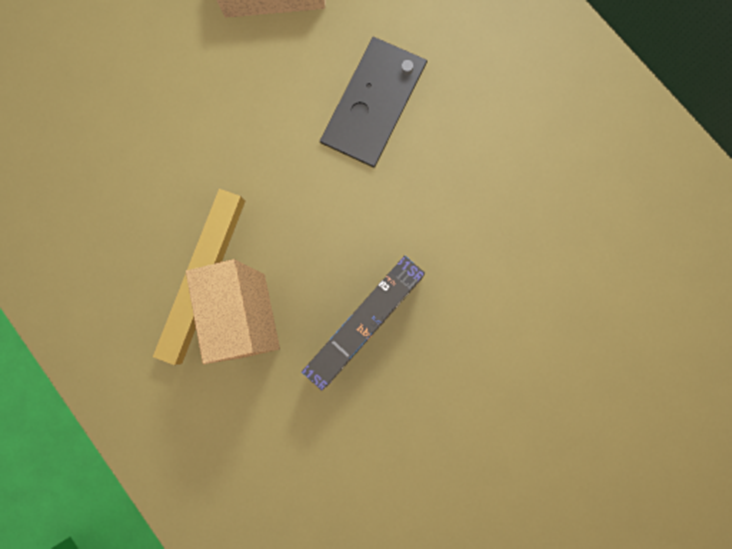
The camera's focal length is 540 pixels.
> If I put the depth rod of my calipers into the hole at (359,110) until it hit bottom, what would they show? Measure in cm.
0.5
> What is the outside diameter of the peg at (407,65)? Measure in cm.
1.3
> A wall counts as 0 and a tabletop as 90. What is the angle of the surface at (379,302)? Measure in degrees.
90
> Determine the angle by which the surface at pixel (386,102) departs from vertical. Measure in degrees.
90
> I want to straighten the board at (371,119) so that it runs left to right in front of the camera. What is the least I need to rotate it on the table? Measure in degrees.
64
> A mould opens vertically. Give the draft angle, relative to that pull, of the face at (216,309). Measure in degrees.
90
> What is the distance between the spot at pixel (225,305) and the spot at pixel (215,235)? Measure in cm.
14.1
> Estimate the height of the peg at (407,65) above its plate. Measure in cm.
1.2
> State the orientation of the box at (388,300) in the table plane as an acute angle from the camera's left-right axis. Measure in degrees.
48
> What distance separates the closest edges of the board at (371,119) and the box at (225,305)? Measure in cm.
17.0
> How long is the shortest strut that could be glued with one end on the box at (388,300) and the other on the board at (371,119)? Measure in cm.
11.8
